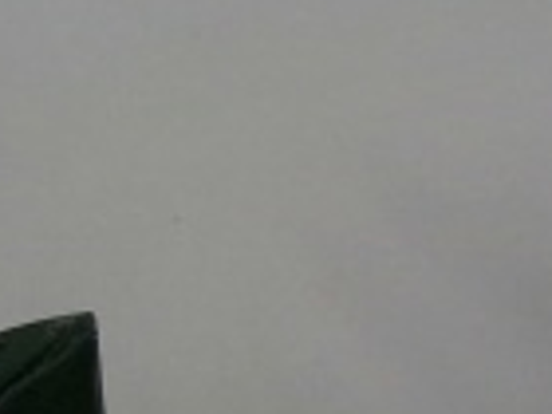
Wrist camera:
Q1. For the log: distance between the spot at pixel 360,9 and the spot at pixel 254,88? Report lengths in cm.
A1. Roughly 4.3 centimetres in a straight line.

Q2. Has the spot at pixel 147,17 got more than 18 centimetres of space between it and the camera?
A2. yes

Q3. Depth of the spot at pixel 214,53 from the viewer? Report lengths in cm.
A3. I'd say 26.4 centimetres.

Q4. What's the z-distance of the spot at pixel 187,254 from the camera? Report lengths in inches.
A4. Roughly 8.4 inches from the viewpoint.

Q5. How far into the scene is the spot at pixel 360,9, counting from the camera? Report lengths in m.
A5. 0.264 metres, roughly.

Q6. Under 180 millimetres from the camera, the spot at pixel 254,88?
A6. no

